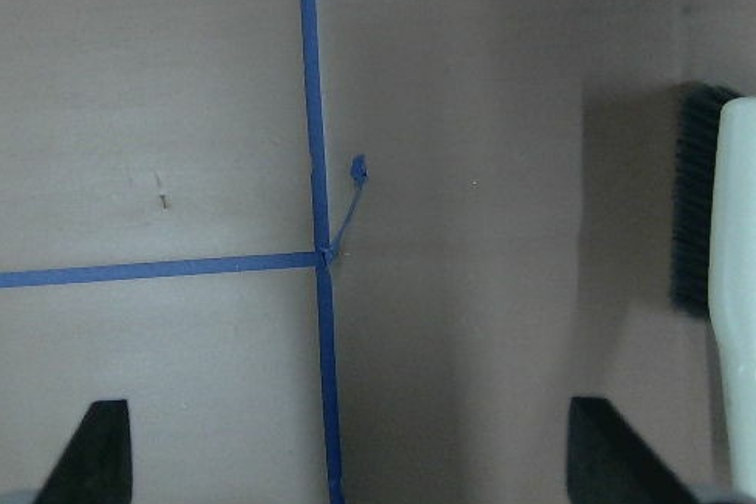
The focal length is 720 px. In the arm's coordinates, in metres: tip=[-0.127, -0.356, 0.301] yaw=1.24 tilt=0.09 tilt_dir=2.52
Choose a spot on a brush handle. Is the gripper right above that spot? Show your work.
Brush handle: at (753, 122)
Spot straight below the gripper: (310, 230)
Error right in the picture ≈ 0.255 m
Error up in the picture ≈ 0.064 m
Picture right, in the arm's axes = (cos(yaw), sin(yaw)) = (cos(1.24), sin(1.24)) = (0.325, 0.946)
Picture up, in the arm's axes = (-sin(yaw), cos(yaw)) = (-0.946, 0.325)
Move = error right × picture right + error up × picture up = 0.255 × (0.325, 0.946) + 0.064 × (-0.946, 0.325) = (0.022, 0.262) m
Goal = tip + move = (-0.127, -0.356) + (0.022, 0.262) = (-0.105, -0.094) m
Length of the move = √(0.022² + 0.262²) = 0.263 m
Lined up (within 0.02 m)? 0.263 ≥ 0.02, so no
